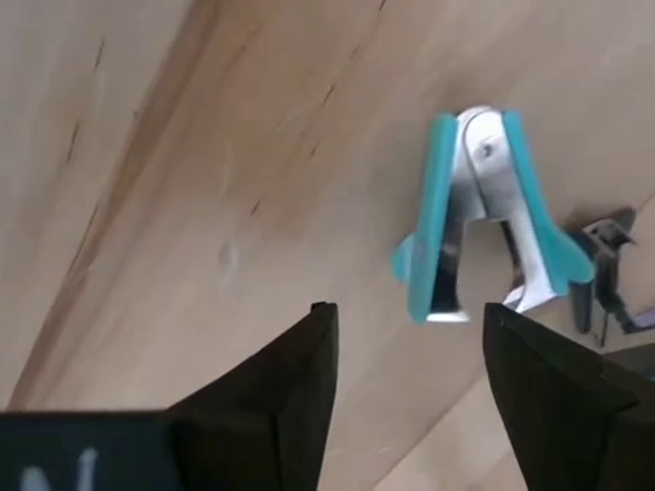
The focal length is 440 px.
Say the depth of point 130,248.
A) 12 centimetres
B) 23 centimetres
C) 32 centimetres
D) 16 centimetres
A
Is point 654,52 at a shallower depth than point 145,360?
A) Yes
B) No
A
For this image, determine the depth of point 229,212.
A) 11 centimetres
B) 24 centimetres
A
